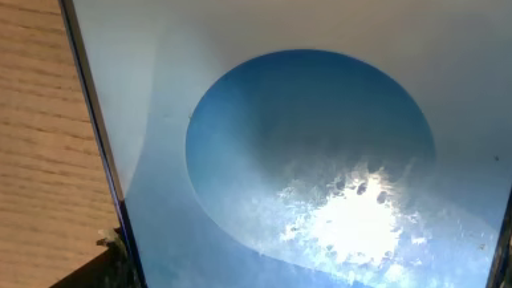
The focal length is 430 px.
What's the offset between my fingertips and the phone at column 309, row 106, per axis of my own frame (mm)?
=> left 1; up 42; back 5
